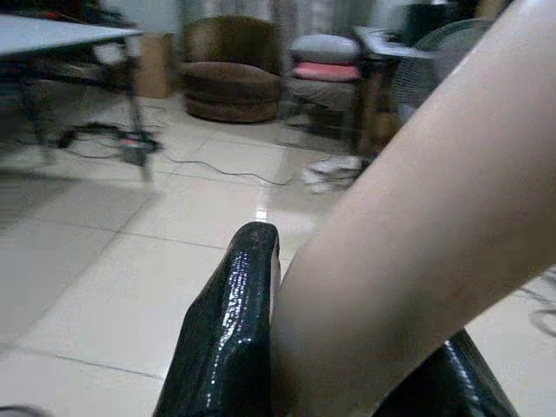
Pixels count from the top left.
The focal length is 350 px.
[request] How far away from the viewer does the point at 480,237 sit? Answer in cm. Leave out the unit.
[reply] 5.2
[request] Check whether the distance from the camera to the point at 497,237 is below 8.2 cm. Answer yes or no.
[reply] Yes
[request] How far away from the viewer does the point at 261,309 sit? Answer in cm. Leave out the unit.
[reply] 6.1
[request] which is deeper the point at 537,316 or the point at 539,265
[reply] point at 537,316
[request] Using depth, how far is the point at 300,254 from the point at 537,316? Answer in cm. Leave out the unit.
[reply] 125.2
[request] Give me the range from the camera to the point at 284,371. Answer in cm. Leave out the unit.
[reply] 6.1
[request] What's the depth of the point at 300,254 in this frame? Answer in cm. Leave out the unit.
[reply] 6.6
